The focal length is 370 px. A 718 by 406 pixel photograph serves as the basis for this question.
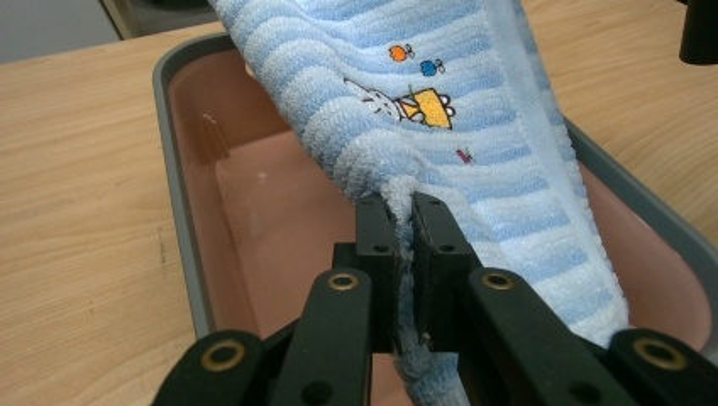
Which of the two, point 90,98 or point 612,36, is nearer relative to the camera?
point 90,98

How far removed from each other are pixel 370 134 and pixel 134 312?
7.63 inches

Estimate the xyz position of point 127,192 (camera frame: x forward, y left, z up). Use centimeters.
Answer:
(27.2, 17.2, 0.8)

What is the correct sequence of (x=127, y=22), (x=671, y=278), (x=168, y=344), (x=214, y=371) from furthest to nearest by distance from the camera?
(x=127, y=22) > (x=168, y=344) > (x=671, y=278) > (x=214, y=371)

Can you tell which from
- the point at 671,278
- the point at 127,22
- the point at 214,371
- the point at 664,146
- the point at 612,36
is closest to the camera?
the point at 214,371

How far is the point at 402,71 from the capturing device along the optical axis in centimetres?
17.4

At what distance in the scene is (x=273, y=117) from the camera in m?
0.293

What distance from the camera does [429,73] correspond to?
0.577ft

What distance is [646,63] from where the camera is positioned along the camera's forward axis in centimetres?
38.5

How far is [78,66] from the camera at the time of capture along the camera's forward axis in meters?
0.362

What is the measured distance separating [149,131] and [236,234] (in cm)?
14.1

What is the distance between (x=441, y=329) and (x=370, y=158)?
53mm

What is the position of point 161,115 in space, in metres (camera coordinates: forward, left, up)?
(0.186, 0.101, 0.045)

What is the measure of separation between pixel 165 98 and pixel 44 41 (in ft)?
4.194

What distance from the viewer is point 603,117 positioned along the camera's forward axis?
332 mm

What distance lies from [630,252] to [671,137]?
0.716ft

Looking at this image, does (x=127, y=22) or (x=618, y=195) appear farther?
(x=127, y=22)

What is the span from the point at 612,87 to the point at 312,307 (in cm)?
41.4

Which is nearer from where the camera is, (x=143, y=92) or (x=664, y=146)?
(x=664, y=146)

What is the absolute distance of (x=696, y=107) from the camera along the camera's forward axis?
342 mm

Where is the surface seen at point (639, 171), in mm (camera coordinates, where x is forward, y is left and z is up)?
(292, -224, 25)

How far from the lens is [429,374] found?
0.093 metres

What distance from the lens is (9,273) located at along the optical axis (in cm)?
23.2
